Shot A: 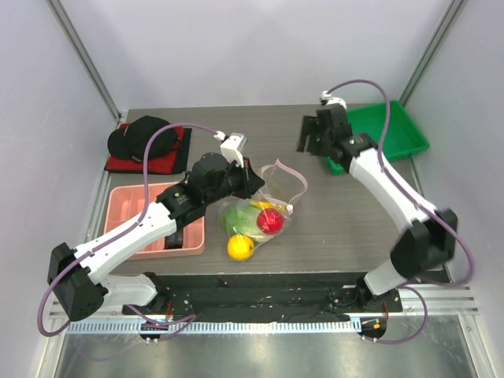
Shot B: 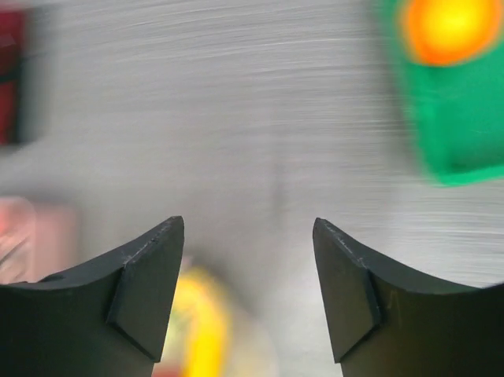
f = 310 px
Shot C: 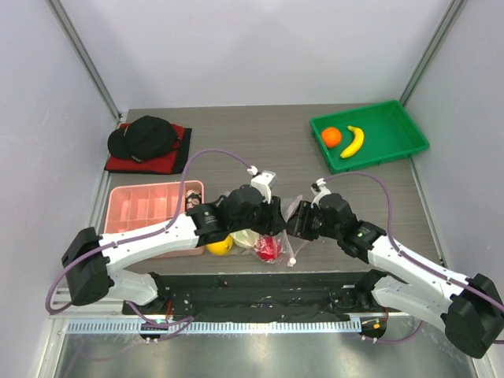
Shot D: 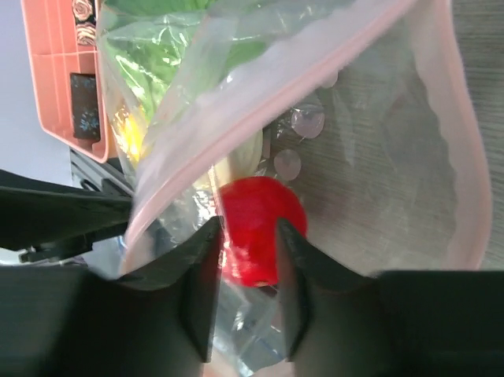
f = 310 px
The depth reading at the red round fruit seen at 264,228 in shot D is 18.9 centimeters.
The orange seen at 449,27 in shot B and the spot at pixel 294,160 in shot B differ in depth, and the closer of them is the orange seen at 449,27 in shot B.
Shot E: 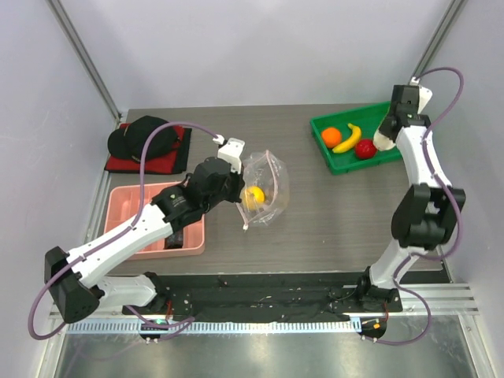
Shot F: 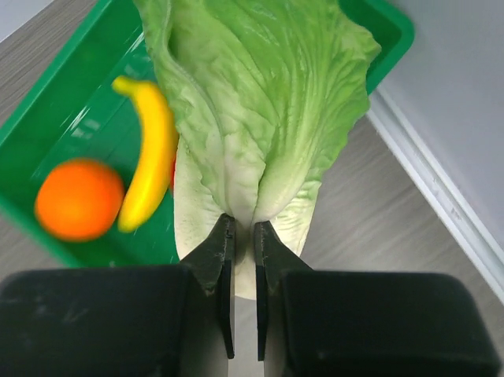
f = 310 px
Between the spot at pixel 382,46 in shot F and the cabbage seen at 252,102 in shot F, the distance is 22.8 centimeters.
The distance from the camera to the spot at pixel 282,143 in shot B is 36.3 centimeters.
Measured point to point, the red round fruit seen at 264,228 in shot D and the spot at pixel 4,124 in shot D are 65.4 centimeters apart.
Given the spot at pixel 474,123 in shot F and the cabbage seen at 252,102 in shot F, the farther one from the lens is the spot at pixel 474,123 in shot F.
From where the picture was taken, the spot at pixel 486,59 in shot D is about 15.4 centimeters away.
